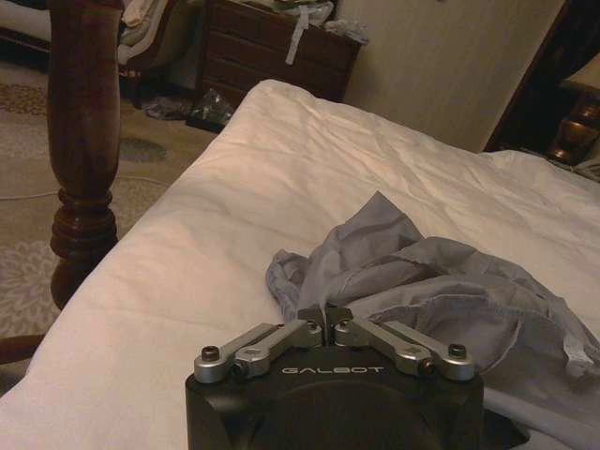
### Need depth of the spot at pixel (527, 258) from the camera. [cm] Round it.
71 centimetres.

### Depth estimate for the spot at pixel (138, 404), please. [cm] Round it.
24 centimetres.

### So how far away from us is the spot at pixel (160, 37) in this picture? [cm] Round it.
255 centimetres.

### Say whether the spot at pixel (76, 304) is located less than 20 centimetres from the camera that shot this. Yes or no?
No.

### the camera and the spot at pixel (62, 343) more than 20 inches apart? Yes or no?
No.

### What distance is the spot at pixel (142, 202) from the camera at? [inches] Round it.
66 inches.

